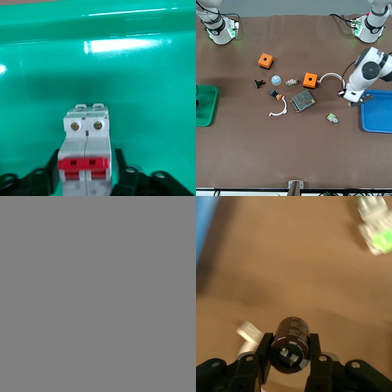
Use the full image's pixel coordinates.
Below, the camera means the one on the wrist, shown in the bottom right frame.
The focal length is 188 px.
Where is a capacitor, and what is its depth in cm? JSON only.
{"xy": [291, 342], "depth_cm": 13.5}
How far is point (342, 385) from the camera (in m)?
0.11
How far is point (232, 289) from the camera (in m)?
0.25
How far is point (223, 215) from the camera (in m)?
0.22
